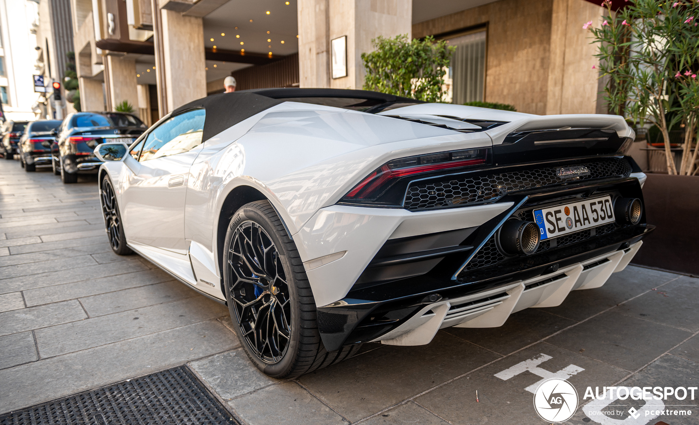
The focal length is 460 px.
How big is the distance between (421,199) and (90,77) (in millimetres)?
36093

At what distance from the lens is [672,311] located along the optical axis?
260 cm

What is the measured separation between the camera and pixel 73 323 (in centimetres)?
263

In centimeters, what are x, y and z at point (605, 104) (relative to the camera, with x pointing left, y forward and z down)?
(-259, 463, -109)

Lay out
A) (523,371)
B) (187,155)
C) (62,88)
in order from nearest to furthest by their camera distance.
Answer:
(523,371) → (187,155) → (62,88)

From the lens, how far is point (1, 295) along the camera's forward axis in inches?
124

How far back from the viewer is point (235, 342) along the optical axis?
2.35 meters

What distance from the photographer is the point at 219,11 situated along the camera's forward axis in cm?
1525

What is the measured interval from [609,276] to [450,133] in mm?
1143

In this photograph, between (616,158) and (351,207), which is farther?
(616,158)

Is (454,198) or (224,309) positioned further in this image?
(224,309)

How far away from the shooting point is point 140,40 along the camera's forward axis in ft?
62.4

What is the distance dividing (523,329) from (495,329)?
0.14 metres

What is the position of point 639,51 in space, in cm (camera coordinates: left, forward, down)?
(-231, 365, -128)

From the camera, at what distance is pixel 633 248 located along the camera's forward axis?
2.28 meters

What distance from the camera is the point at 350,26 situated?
7391mm

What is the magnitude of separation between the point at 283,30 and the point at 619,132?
17816mm

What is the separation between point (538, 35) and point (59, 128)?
13.2 meters

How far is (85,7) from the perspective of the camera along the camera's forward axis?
30.5 m

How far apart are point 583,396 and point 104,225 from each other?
15.6ft

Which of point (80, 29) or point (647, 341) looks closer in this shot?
point (647, 341)

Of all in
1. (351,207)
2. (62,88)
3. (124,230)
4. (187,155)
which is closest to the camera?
(351,207)

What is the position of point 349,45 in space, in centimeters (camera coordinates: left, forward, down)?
(-1, 744, -270)
